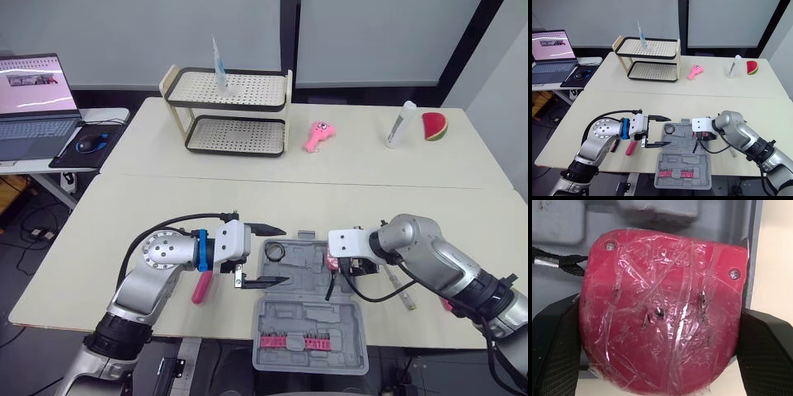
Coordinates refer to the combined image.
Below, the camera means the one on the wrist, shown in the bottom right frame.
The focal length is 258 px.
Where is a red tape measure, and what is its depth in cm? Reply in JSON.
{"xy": [659, 321], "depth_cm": 8.4}
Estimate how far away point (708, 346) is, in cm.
8.6
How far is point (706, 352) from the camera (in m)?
0.09
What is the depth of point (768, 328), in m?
0.07
